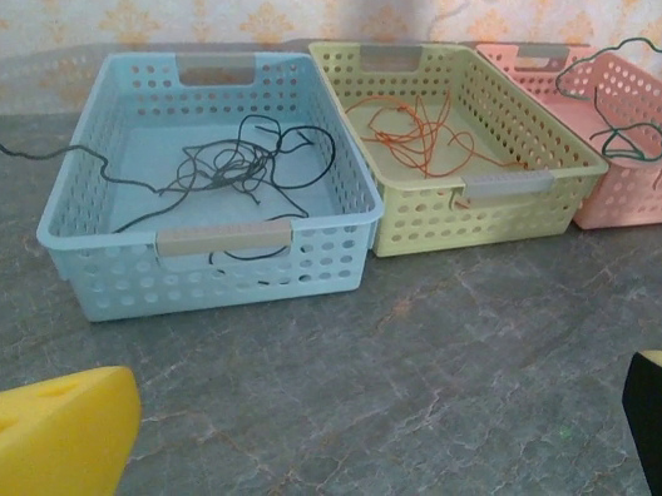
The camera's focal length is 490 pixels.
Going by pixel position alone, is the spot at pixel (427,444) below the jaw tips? Yes.
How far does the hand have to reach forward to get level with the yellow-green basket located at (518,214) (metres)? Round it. 0.31 metres.
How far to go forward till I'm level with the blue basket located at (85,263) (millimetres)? 172 millimetres.
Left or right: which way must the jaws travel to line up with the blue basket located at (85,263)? Left.
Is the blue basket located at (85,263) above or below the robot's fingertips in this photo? Above.
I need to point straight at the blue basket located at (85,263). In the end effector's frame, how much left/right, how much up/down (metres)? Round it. 0.17 metres to the left; 0.09 metres down.
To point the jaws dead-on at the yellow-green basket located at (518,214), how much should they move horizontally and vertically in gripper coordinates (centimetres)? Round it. 12 centimetres to the right; 13 centimetres down.
